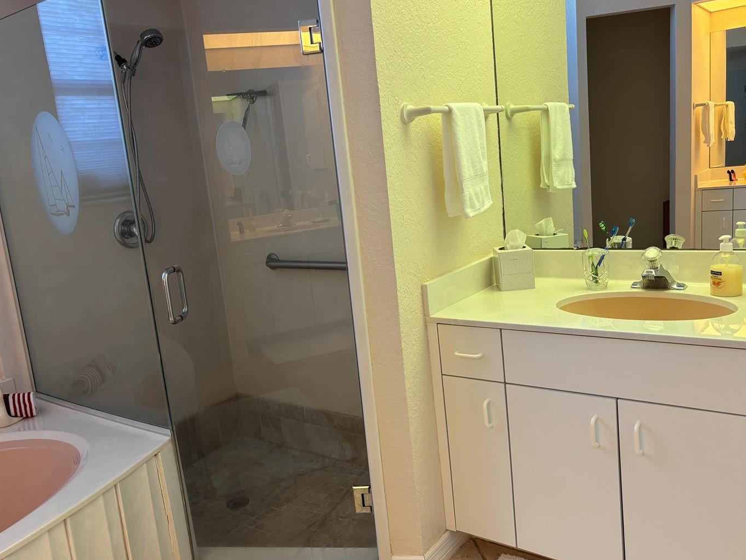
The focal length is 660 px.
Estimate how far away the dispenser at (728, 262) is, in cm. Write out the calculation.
Edges: (726, 235), (726, 297)
Physical size ≈ 16.8 cm
Size in the image = 297 − 235 = 62 px
Distance from the camera = focal length × physical size ÷ size in the image = 660 × 16.8 ÷ 62 = 178.8 cm
